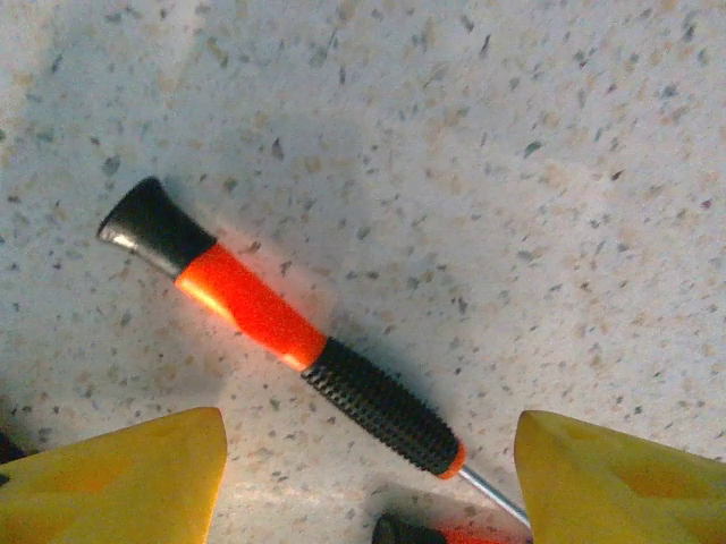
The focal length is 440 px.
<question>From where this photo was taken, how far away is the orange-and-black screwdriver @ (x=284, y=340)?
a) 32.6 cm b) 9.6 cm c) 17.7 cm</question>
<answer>b)</answer>
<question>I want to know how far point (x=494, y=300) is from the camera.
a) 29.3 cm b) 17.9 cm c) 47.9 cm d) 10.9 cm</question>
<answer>d)</answer>
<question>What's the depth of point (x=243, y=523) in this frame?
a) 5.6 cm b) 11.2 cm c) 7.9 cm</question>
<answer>b)</answer>
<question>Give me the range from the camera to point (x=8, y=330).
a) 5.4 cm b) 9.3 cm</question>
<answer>b)</answer>
